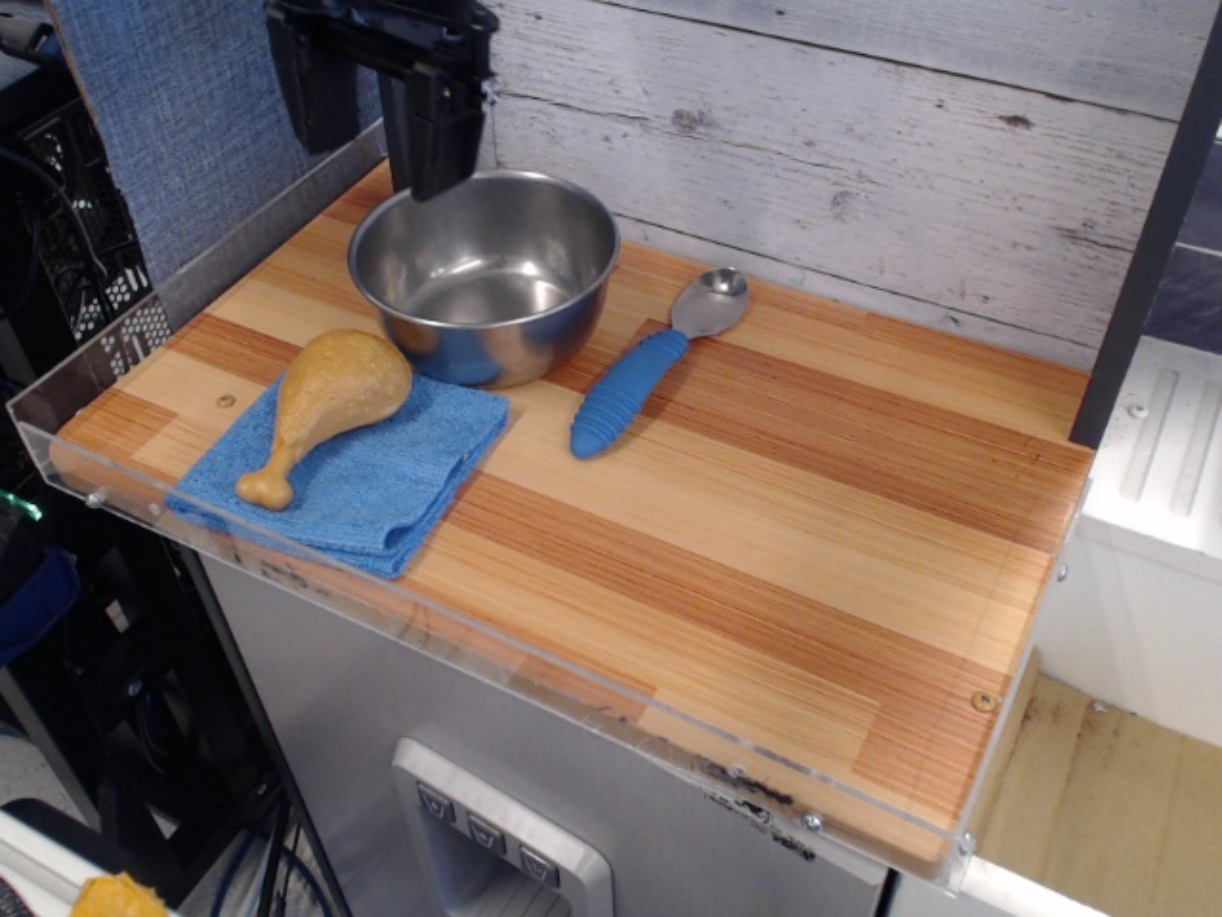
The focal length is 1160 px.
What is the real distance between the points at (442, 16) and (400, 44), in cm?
3.2
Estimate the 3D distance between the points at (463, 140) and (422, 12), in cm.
5.1
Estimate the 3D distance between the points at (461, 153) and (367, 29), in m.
0.05
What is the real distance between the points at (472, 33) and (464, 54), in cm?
1.5
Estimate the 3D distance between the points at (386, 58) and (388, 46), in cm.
0.4
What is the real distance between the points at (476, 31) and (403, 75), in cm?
4.0
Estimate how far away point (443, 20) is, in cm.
36.9
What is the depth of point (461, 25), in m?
0.37
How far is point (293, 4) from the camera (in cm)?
40.8
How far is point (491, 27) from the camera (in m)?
0.37
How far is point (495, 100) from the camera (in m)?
0.39
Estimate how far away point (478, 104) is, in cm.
38.2
